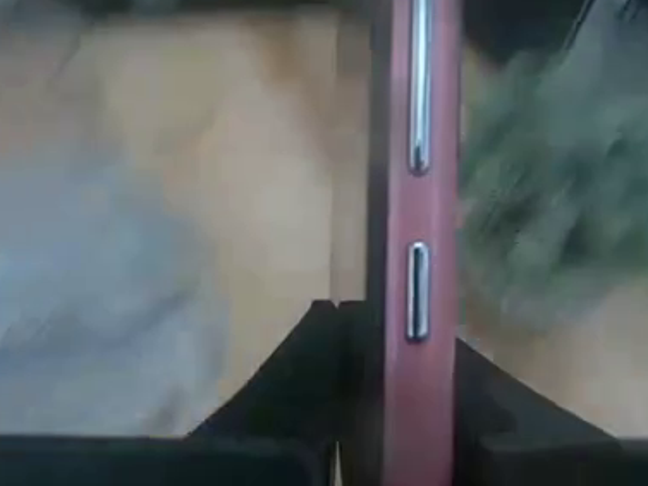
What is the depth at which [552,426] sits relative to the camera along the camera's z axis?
62 mm

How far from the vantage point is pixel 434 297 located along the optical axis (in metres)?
0.066

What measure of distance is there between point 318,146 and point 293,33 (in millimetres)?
203

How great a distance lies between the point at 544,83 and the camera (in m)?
0.300

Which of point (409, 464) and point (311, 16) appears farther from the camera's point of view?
point (311, 16)

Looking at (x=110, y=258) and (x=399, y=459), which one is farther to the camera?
(x=110, y=258)

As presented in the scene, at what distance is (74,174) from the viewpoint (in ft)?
1.292

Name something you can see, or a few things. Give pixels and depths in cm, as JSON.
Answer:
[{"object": "phone", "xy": [413, 256], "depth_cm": 6.7}, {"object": "plant", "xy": [611, 203], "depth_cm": 26.3}]

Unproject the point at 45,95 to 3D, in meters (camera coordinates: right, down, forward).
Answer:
(-0.234, -0.124, 0.454)

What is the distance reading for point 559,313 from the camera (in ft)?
0.983

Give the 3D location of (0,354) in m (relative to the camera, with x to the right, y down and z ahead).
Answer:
(-0.172, 0.059, 0.291)

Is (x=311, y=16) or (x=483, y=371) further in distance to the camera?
(x=311, y=16)

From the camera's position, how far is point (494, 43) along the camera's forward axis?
0.589 m

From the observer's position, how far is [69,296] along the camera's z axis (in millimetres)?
322

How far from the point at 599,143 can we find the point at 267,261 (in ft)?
0.668

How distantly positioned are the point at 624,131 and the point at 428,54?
249 millimetres

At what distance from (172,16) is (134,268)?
0.359m

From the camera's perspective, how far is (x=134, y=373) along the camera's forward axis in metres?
0.296
